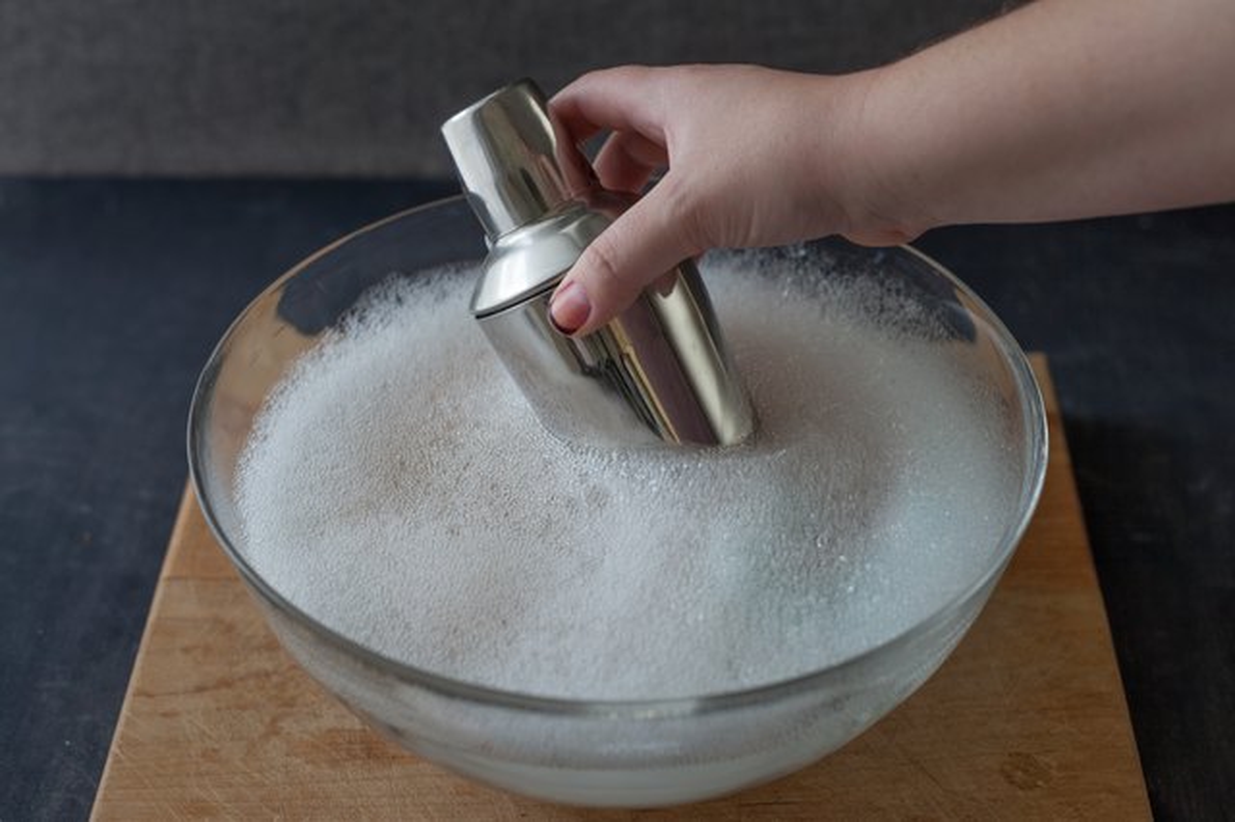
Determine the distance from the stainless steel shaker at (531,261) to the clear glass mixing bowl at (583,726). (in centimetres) 18.3
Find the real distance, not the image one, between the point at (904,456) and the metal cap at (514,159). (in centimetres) 18.1
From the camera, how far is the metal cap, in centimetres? 81.1
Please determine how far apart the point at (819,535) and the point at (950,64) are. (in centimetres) 17.0
